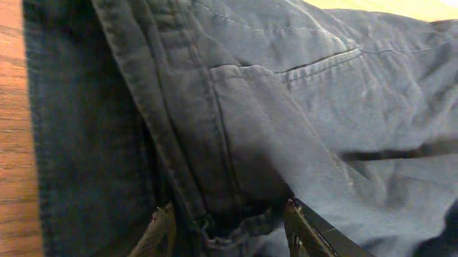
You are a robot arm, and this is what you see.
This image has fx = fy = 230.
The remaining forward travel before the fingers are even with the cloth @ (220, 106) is 1.3 centimeters.
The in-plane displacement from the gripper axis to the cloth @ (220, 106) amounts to 0.3 centimeters left and 4.1 centimeters up.
